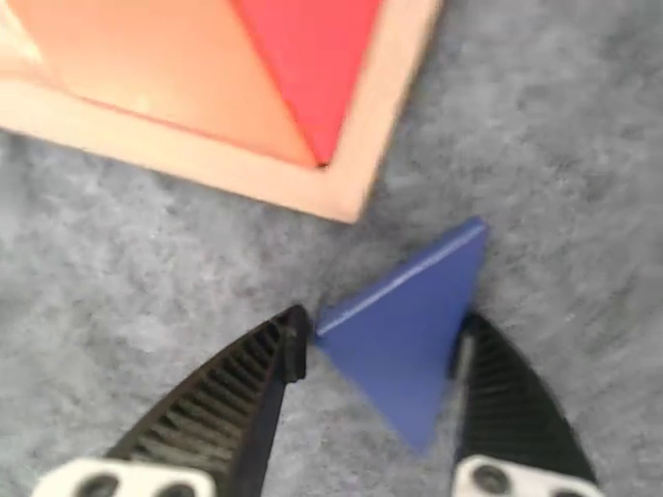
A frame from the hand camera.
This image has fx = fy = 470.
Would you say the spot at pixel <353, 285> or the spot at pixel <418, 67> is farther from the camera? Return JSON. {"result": "spot at pixel <353, 285>"}
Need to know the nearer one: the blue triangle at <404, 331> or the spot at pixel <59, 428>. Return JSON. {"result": "blue triangle at <404, 331>"}
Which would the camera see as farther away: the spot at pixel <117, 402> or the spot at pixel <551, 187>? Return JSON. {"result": "spot at pixel <117, 402>"}
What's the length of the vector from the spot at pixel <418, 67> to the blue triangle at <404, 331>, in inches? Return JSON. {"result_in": 2.4}
